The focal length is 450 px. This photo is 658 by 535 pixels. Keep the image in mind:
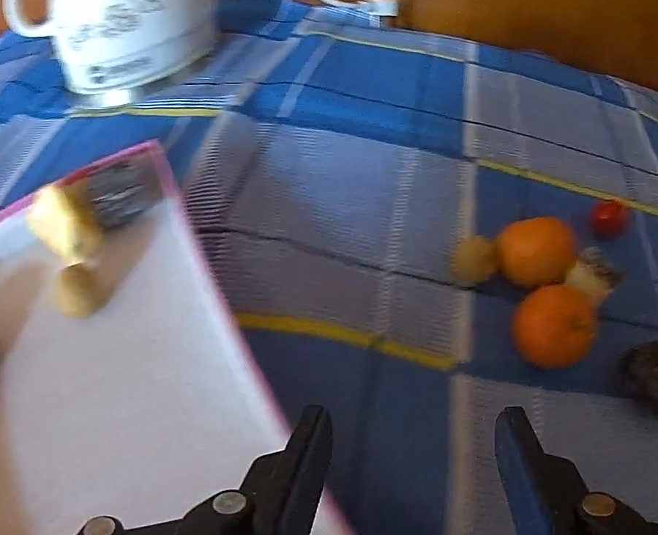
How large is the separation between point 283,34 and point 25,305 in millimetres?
343

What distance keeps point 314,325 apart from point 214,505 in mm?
133

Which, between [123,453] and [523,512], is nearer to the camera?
[523,512]

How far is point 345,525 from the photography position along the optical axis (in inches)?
5.97

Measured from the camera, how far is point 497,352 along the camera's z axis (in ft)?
0.665

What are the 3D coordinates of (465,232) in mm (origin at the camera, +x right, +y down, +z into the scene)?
(79, -21, 251)

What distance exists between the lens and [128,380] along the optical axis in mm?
190

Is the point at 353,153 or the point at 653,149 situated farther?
the point at 653,149

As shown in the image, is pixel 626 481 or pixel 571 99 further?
pixel 571 99

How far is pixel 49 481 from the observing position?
15.9cm

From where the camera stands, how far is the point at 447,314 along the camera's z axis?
21.6 cm

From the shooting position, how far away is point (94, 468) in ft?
0.538

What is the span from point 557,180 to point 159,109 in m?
0.306

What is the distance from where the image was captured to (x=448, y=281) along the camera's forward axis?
229 mm

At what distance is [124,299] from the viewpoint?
0.710 ft

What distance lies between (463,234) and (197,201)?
0.514 feet

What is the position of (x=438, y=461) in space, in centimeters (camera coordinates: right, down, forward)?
(4.2, 7.9, 16.7)
